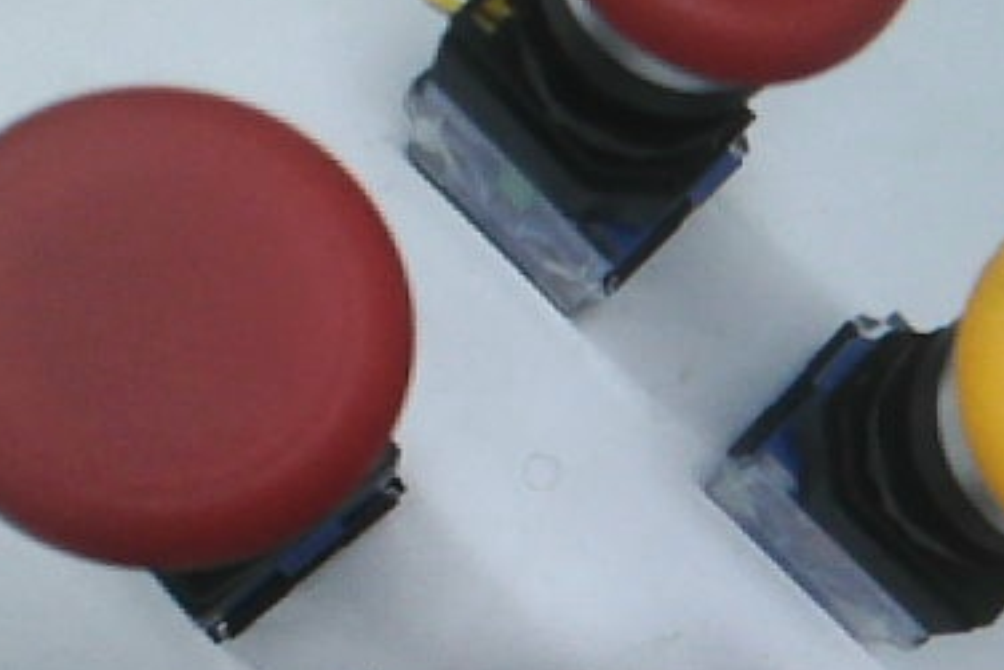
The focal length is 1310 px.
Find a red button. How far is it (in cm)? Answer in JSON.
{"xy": [156, 329], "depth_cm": 10.1}
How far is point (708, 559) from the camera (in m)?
0.19
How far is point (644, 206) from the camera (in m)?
0.16
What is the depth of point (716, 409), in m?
0.19
